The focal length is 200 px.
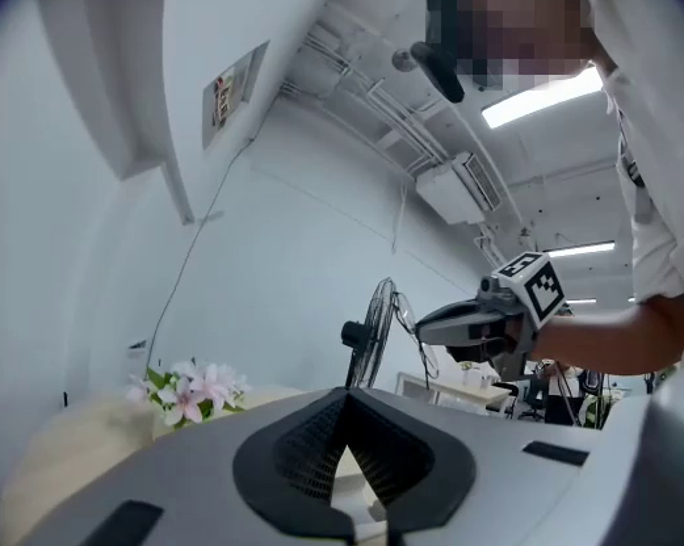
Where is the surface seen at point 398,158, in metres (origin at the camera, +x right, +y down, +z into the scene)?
(0.741, -1.534, 2.410)

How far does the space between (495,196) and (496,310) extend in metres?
2.858

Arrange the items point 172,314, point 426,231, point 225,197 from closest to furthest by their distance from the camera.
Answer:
point 172,314 → point 225,197 → point 426,231

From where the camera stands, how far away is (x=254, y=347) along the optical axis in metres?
1.384

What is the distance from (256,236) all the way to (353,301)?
1052 millimetres

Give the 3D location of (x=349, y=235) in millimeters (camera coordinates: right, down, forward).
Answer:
(78, -376, 1974)

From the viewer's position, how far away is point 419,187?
92.09 inches

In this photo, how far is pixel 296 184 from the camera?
1.725 metres

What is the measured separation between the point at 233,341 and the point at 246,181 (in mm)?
1276

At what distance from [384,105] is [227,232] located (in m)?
1.881

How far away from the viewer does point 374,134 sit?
2202mm

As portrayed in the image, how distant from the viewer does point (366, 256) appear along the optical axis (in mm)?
2056

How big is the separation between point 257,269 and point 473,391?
7.043ft

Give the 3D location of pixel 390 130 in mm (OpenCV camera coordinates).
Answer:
(579, -1731, 2109)

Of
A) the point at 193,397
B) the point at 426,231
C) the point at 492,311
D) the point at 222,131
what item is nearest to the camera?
the point at 492,311

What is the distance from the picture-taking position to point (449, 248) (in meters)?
2.965

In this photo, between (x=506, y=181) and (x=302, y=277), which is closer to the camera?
(x=302, y=277)

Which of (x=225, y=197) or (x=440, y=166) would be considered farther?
(x=440, y=166)

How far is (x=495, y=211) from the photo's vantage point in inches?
111.14

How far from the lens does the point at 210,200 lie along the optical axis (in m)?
1.304

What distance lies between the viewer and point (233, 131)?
107.3cm

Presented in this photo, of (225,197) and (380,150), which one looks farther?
(380,150)

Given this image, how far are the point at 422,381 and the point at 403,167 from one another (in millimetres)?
2599
